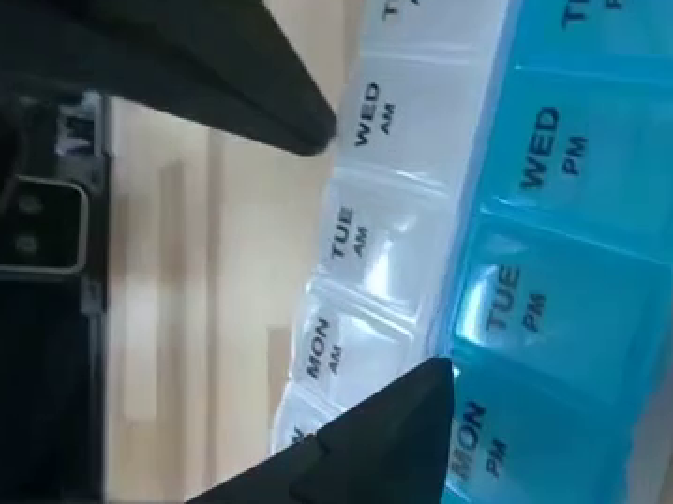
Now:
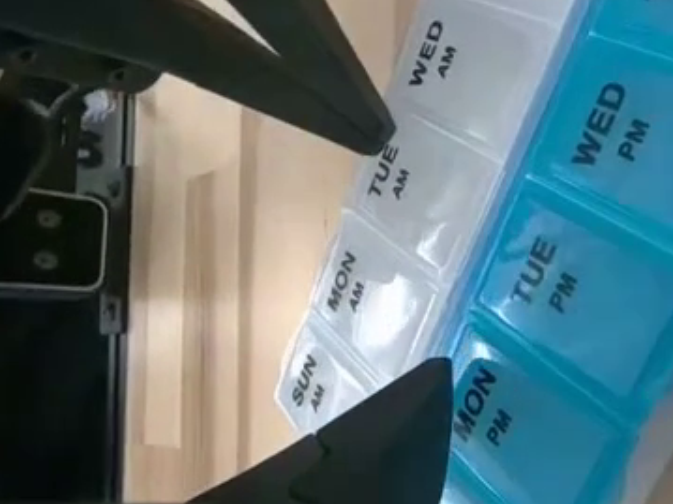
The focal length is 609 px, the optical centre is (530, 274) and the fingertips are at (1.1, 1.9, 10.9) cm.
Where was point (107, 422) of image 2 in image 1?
[90, 403]
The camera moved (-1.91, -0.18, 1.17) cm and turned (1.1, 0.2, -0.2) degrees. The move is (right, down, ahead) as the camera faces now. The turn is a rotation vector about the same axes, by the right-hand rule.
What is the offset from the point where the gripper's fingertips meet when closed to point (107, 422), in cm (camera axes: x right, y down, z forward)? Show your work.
In image 1: (90, 403)
Lens distortion: small
With the camera's turn undone = (90, 403) rotated by (-1.1, -0.2, 0.2) degrees = (84, 414)
Shift in x = 84 - 107 = -23 px
Pixels from centre = 84 - 530 = -446 px
Depth = (focal length · move right - pixels from centre · move ahead) / shift = (609 · (-1.91) - (-446) · 1.17) / (-23) = (-1163.19 - (-521.82)) / (-23) = -641.37 / (-23) = 27.9 cm
Right of the camera ≈ -19.6 cm
Down from the camera ≈ 6.8 cm
From the fingertips = (right, down, depth) - fingertips = (-19.6, 6.8, 27.9) - (1.1, 1.9, 10.9) = (-20.7, 4.9, 17.0) cm
Is that point where the fingertips would close? no
